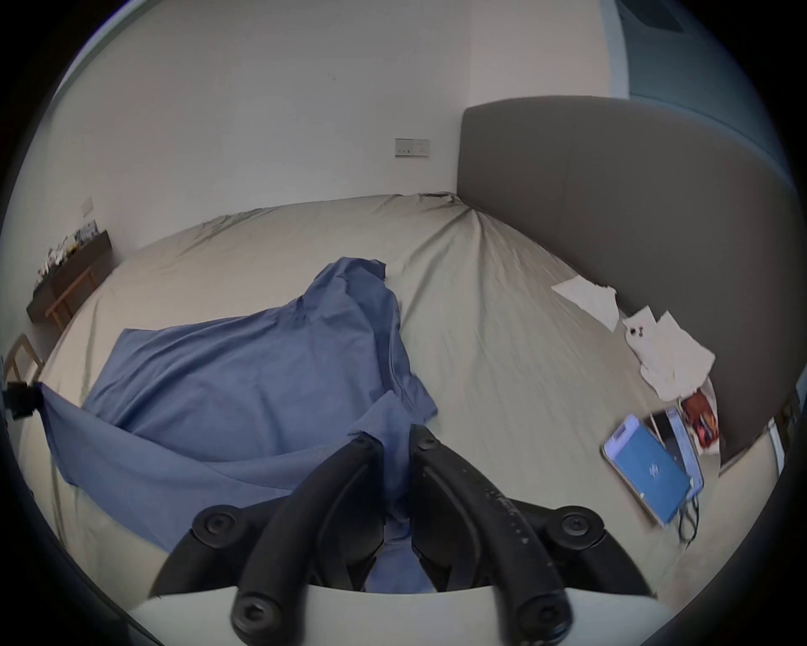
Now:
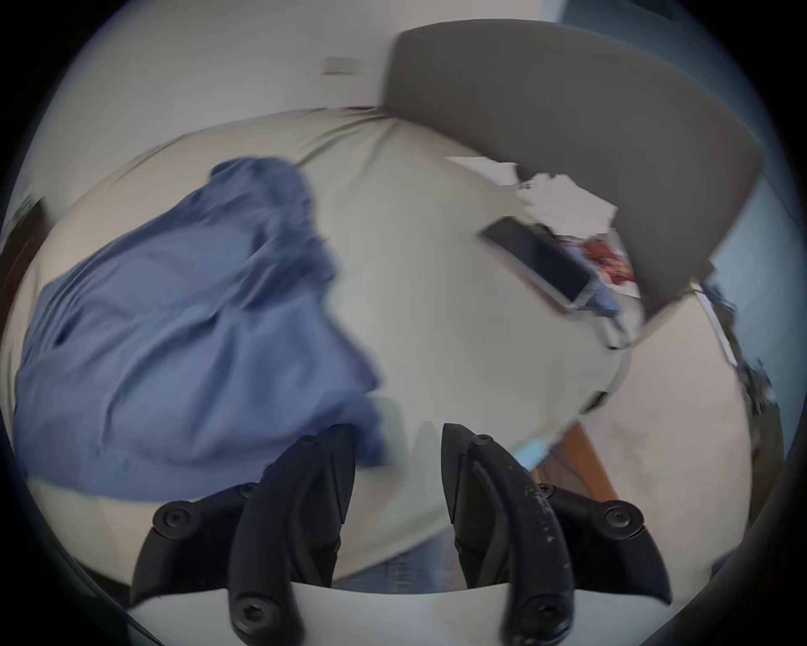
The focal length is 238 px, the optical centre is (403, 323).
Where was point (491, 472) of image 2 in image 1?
on the gripper
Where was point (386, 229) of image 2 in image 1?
[519, 466]
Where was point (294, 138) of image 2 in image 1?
[382, 252]
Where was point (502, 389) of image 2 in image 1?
out of view
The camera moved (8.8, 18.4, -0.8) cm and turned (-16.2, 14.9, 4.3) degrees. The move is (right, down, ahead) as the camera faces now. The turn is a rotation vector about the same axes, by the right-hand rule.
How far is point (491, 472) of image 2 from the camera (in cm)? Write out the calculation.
In image 1: it moves with the camera, so can't triangulate
Estimated depth ≈ 8.1 cm
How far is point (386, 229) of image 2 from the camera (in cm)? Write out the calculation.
In image 1: (519, 466)
Lens distortion: too large to triangulate
Estimated depth ≈ 26.3 cm
